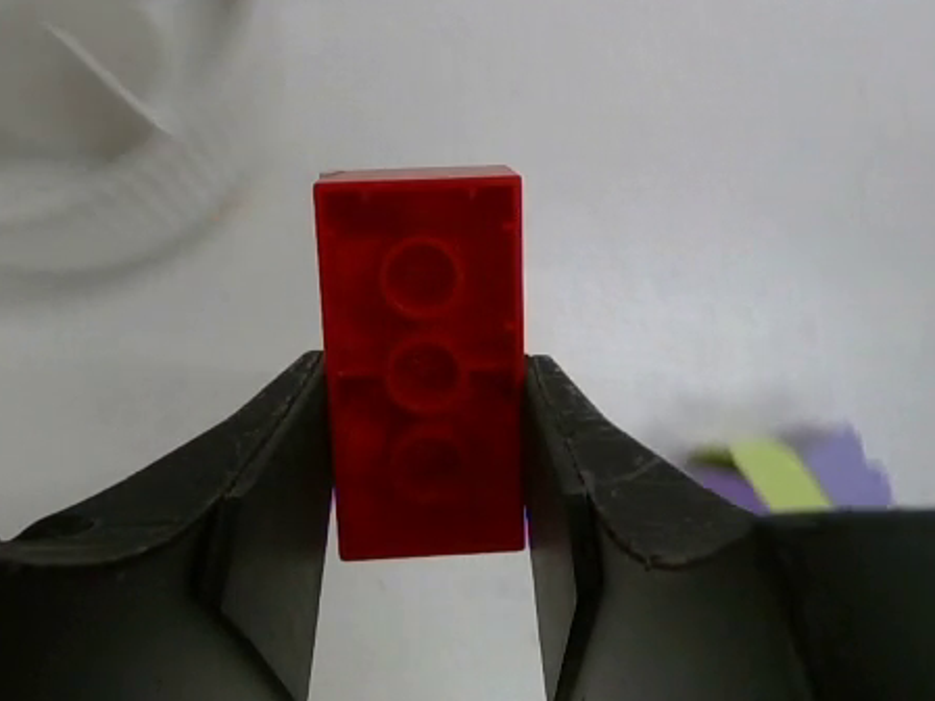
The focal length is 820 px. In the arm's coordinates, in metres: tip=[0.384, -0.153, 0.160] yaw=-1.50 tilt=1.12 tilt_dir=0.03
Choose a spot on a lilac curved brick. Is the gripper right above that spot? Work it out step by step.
Lilac curved brick: pixel (850, 478)
Going straight down, the gripper lands at: (426, 371)
Offset right in the image ≈ 0.147 m
Offset up in the image ≈ -0.021 m
Image right, in the arm's axes = (cos(yaw), sin(yaw)) = (cos(-1.50), sin(-1.50)) = (0.071, -0.997)
Image up, in the arm's axes = (-sin(yaw), cos(yaw)) = (0.997, 0.071)
Move = offset right × image right + offset up × image up = 0.147 × (0.071, -0.997) + (-0.021) × (0.997, 0.071) = (-0.011, -0.148) m
New position = tip + move = (0.384, -0.153) + (-0.011, -0.148) = (0.373, -0.301) m
Distance to move = √((-0.011)² + (-0.148)²) = 0.148 m
Lined up (within 0.02 m)? 0.148 ≥ 0.02, so no
